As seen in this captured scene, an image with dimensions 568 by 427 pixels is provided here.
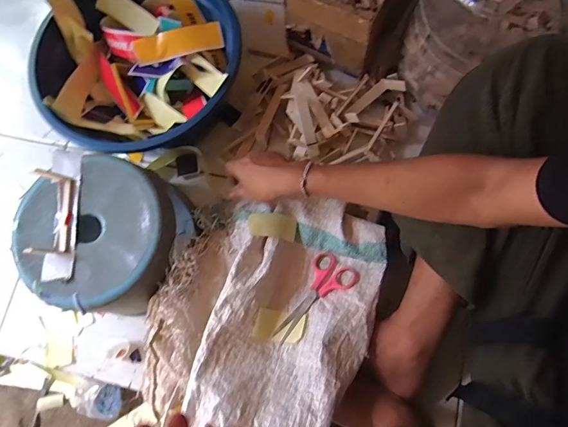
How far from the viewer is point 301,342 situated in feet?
1.762

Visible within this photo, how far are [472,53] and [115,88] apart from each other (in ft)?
1.972

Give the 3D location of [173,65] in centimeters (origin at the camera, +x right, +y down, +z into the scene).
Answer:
(-20.0, -26.7, 67.0)

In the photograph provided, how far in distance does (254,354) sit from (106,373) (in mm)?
298

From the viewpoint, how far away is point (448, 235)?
1.554 feet

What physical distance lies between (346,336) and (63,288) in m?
0.399

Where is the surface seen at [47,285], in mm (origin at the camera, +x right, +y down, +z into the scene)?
(-327, 100, 514)

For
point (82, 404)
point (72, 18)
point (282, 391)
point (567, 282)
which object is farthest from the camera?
point (82, 404)

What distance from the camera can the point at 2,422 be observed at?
0.726m

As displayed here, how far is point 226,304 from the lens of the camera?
0.528 m

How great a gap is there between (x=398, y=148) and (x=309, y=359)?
42.1cm

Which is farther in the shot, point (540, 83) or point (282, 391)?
point (282, 391)

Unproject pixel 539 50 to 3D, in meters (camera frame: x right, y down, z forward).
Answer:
(0.281, -0.179, 0.409)

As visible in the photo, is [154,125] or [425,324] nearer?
[425,324]

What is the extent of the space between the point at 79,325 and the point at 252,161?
439mm

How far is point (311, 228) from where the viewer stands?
59.7 centimetres

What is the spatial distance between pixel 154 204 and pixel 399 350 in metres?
0.411

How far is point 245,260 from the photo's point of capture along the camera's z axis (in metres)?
0.549

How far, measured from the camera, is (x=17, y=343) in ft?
2.175

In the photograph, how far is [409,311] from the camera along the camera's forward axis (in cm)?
52.9

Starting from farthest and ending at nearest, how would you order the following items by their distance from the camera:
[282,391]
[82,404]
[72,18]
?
[82,404]
[72,18]
[282,391]

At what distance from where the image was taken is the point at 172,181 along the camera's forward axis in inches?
28.08
